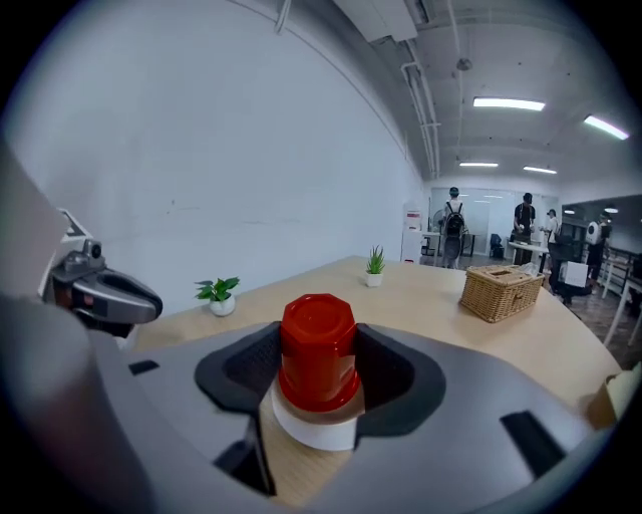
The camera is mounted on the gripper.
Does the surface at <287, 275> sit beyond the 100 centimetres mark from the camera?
No

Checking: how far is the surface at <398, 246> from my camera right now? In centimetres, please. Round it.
I'd say 212 centimetres.

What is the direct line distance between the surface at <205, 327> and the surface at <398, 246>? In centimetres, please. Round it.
About 235 centimetres, straight-line.

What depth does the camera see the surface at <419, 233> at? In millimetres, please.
Estimated at 2163 millimetres.

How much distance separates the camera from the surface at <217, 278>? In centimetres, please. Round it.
Somewhere near 42 centimetres.

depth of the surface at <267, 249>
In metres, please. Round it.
About 0.55 metres from the camera.

